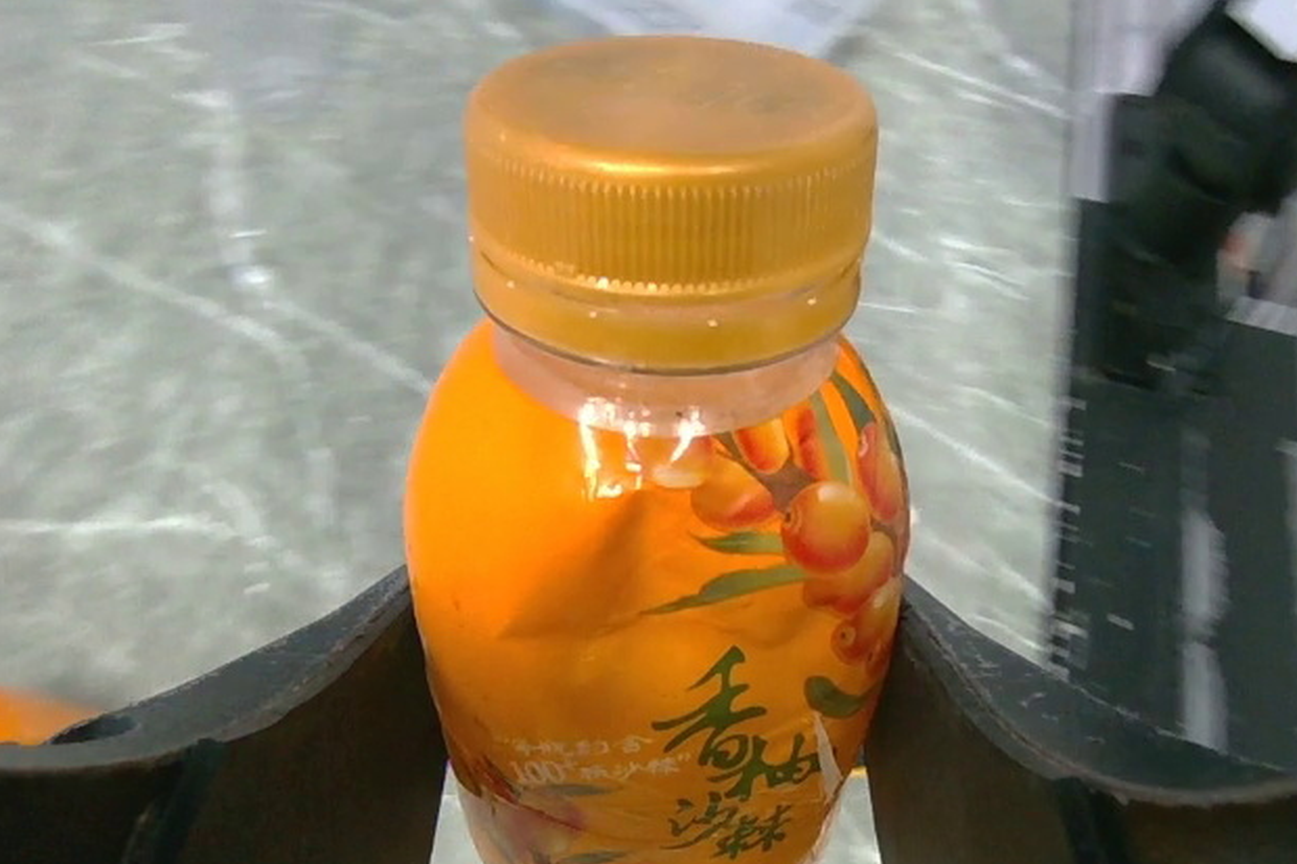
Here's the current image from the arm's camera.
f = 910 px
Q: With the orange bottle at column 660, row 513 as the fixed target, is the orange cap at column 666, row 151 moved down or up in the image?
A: Down.
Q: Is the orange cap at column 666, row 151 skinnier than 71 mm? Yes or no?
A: Yes.
